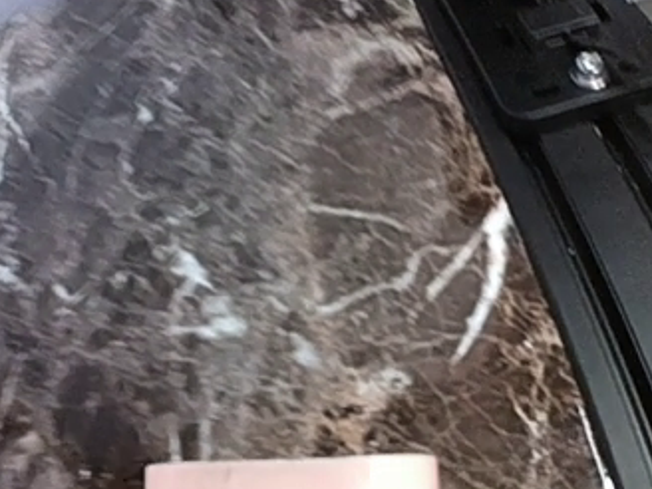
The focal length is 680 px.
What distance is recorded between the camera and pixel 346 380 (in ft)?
0.643

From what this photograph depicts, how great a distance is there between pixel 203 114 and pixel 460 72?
0.357 ft

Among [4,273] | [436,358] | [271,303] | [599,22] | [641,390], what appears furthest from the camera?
[4,273]

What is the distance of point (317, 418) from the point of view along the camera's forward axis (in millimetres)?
192

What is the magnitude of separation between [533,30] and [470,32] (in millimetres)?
26

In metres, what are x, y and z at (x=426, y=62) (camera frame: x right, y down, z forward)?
(0.041, -0.073, 0.266)

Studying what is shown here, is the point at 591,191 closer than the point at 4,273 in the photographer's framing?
Yes

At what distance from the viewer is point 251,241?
236 mm

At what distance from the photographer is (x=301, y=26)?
0.302 metres

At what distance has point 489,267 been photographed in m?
0.205

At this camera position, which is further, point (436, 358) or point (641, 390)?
point (436, 358)

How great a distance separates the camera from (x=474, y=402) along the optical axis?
0.181m

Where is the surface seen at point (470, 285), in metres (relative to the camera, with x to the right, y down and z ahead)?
(0.044, 0.012, 0.203)

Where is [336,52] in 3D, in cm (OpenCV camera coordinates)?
(0.5, -8.2, 28.4)

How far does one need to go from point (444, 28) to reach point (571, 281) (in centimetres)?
13.1

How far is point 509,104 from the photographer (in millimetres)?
229

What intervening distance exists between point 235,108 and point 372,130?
0.211 ft

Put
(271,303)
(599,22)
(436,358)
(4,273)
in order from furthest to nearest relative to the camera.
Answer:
(4,273) → (599,22) → (271,303) → (436,358)

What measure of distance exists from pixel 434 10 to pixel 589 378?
6.94 inches

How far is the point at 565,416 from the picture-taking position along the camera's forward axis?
0.172 m

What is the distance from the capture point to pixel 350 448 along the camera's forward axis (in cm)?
18.4

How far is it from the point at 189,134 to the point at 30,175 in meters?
0.083

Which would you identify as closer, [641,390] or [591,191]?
[641,390]
